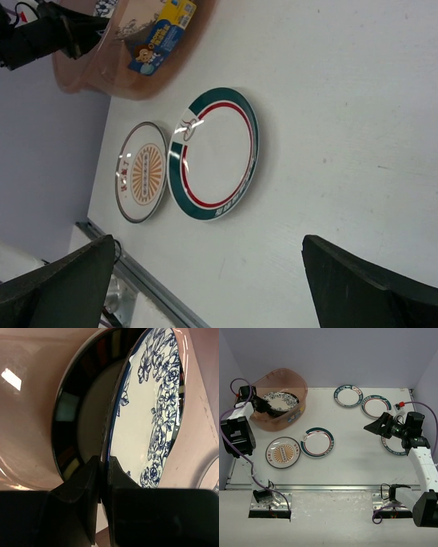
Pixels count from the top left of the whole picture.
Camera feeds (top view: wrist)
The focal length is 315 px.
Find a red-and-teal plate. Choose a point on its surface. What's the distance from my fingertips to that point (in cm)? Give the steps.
Where the fingertips would meet: at (206, 243), depth ≈ 14.9 cm
Red-and-teal plate: at (216, 156), depth ≈ 48.1 cm
Ahead = object depth - fingertip depth = 48.1 - 14.9 = 33.2 cm
Right of the fingertips ≈ 1.0 cm
Down from the fingertips ≈ -8.0 cm
Distance = √(ahead² + right² + down²) = √(33.2² + 1.0² + (-8.0)²) = 34.2 cm
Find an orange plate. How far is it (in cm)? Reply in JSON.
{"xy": [143, 171], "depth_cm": 63.0}
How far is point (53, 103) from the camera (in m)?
0.763
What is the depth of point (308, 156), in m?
0.363
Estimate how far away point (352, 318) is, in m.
0.097
